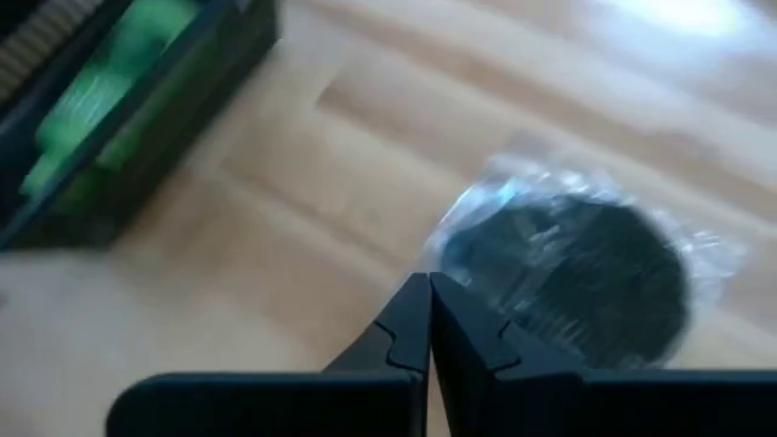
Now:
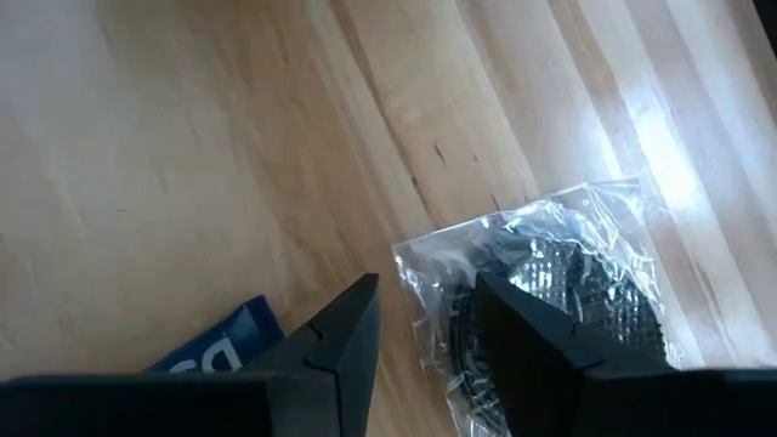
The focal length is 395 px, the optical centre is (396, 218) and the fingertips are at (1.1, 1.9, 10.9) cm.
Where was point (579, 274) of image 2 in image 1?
[547, 215]
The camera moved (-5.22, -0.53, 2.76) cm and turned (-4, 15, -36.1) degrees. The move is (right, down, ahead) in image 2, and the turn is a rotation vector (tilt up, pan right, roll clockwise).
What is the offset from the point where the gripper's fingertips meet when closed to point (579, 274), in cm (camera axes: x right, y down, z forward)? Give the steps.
In image 1: (547, 215)
Lens distortion: small
With the camera's turn undone = (547, 215) rotated by (4, -15, 36.1) degrees = (426, 244)
Disparity in x = 426 - 579 = -153 px
Pixels from centre = 426 - 396 = 30 px
Depth = (focal length · move right - pixels from centre · move ahead) / disparity = (395 · (-5.22) - 30 · 2.76) / (-153) = (-2061.9 - 82.8) / (-153) = -2144.7 / (-153) = 14.0 cm
Right of the camera = (x - centre x) · depth / focal length = (579 - 396) · 14.0 / 395 = 6.5 cm
Down from the camera = (y - centre y) · depth / focal length = (274 - 218) · 14.0 / 395 = 2.0 cm
Offset = (right, down, depth) - fingertips = (6.5, 2.0, 14.0) - (1.1, 1.9, 10.9) = (5.4, 0.1, 3.1) cm
Between the fingers? no
